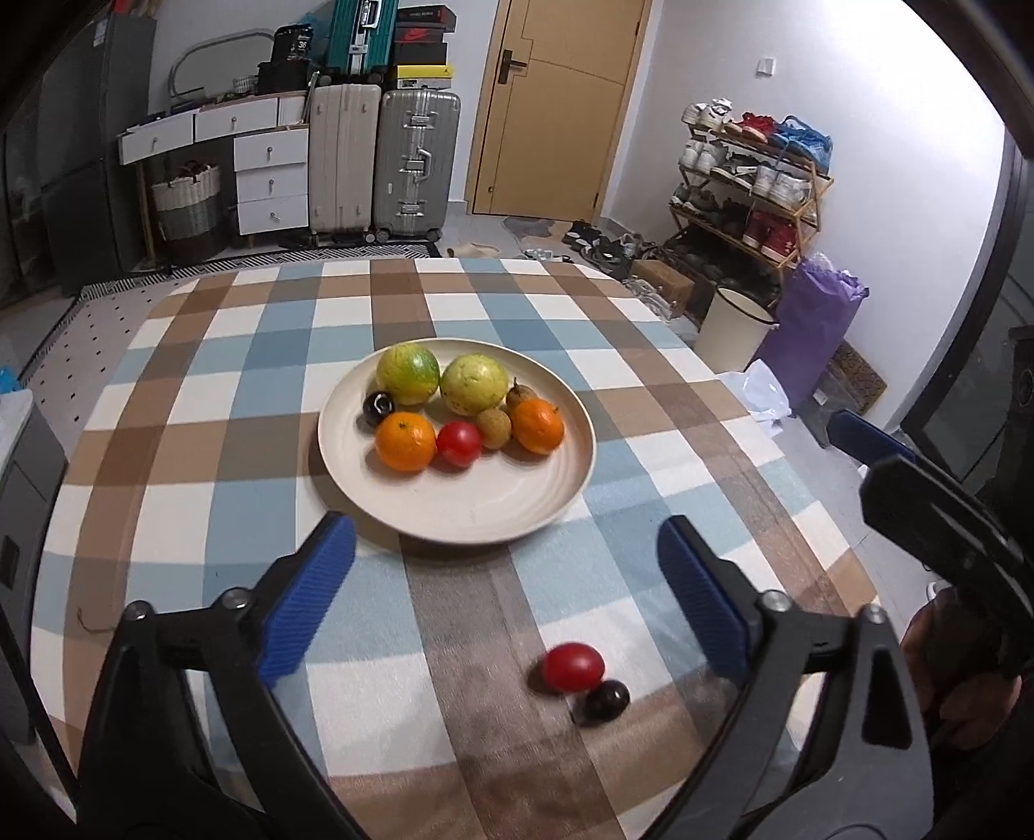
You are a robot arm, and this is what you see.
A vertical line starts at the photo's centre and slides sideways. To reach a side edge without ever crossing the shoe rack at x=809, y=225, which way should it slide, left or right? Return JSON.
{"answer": "left"}
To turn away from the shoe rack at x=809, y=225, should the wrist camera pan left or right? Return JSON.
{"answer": "left"}
